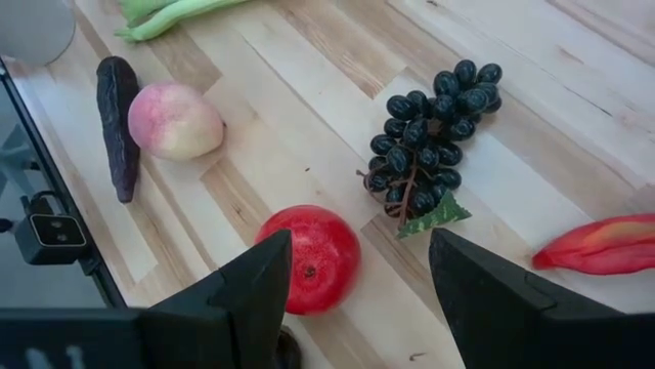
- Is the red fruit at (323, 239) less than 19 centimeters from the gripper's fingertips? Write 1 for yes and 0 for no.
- 1
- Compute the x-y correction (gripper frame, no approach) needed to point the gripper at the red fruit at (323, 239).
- left 1.7 centimeters; down 5.9 centimeters
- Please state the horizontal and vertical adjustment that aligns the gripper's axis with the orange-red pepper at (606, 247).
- right 16.2 centimeters; down 5.4 centimeters
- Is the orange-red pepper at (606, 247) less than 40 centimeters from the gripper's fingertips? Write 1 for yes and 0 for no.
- 1
